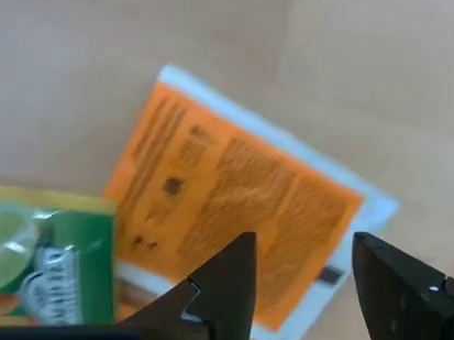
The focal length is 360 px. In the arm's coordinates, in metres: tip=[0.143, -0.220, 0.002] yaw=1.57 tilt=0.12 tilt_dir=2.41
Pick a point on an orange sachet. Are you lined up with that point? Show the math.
Orange sachet: pixel (231, 205)
Spot straight below the gripper: (307, 240)
Gap right in the picture ≈ -0.025 m
Gap up in the picture ≈ 0.013 m
Picture right, in the arm's axes = (cos(yaw), sin(yaw)) = (cos(1.57), sin(1.57)) = (0.001, 1.000)
Picture up, in the arm's axes = (-sin(yaw), cos(yaw)) = (-1.000, 0.001)
Move = gap right · picture right + gap up · picture up = -0.025 · (0.001, 1.000) + 0.013 · (-1.000, 0.001) = (-0.013, -0.025) m
Goal = tip + move = (0.143, -0.220) + (-0.013, -0.025) = (0.130, -0.245) m
Length of the move = √((-0.013)² + (-0.025)²) = 0.028 m
Lined up (within 0.02 m)? 0.028 ≥ 0.02, so no
